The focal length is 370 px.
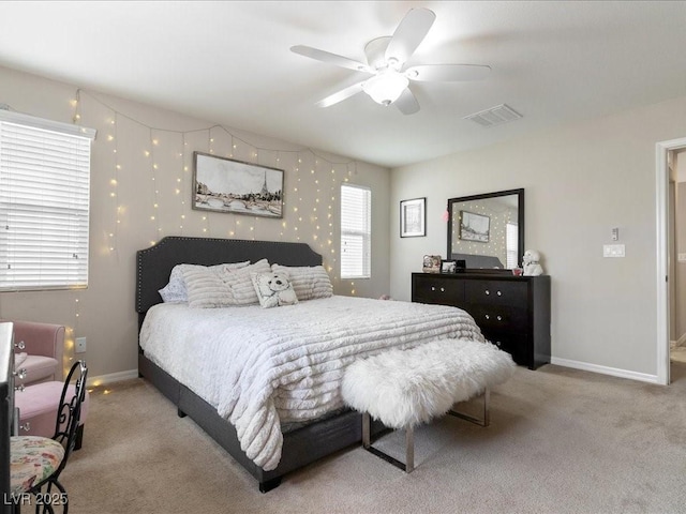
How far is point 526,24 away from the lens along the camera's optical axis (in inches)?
84.8

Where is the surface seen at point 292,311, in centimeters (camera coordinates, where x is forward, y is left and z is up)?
(280, 39, -41)

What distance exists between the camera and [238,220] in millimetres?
3904

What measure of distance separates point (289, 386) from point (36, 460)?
90cm

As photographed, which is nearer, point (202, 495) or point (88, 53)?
point (202, 495)

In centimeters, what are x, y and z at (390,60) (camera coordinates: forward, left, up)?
(220, -29, 118)

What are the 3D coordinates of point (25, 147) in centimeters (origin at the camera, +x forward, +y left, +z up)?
(277, 240, 83)

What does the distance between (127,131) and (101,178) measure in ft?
1.58

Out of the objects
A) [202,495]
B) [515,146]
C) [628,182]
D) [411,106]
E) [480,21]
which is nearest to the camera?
[202,495]

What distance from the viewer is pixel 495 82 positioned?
2.87m

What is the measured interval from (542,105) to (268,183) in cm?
280

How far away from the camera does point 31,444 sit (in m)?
1.21

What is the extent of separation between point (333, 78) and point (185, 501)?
2.79m

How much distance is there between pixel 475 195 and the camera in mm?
4477

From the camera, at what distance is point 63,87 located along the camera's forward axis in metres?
2.93

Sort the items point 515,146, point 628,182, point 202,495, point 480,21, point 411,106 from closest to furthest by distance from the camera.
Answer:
point 202,495
point 480,21
point 411,106
point 628,182
point 515,146

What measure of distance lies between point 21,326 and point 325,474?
7.28 feet

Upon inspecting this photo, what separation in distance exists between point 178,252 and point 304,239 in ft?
4.92

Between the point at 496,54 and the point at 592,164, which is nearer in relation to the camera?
the point at 496,54

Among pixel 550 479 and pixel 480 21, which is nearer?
pixel 550 479

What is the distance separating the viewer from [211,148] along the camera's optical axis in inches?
146

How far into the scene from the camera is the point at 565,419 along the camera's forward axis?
2.42 m

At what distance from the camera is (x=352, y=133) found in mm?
4012
